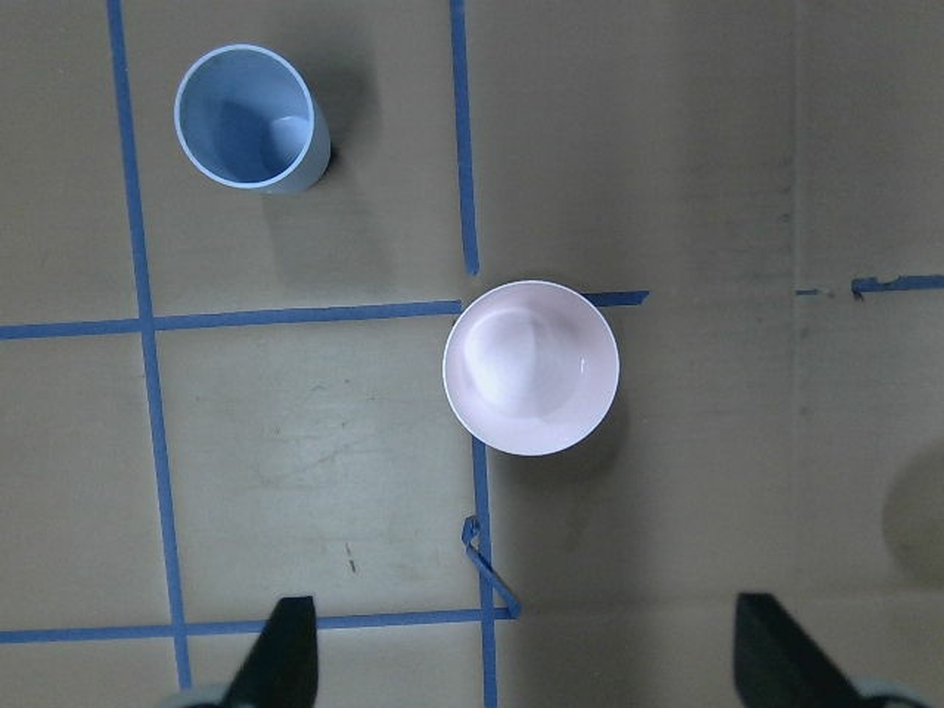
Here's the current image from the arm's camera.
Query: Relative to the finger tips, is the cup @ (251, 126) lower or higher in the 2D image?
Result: Higher
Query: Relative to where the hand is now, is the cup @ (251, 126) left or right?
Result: Left
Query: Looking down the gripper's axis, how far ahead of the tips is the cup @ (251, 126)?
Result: 33.1 centimeters
